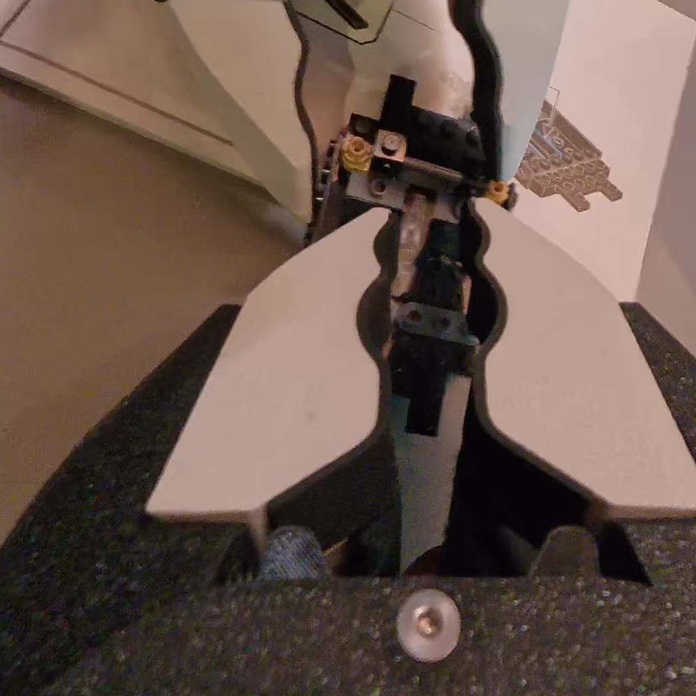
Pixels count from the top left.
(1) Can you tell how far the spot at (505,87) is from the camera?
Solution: approximately 11.3 centimeters
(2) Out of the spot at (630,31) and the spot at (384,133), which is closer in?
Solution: the spot at (384,133)
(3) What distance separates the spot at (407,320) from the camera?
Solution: approximately 13.9 centimeters
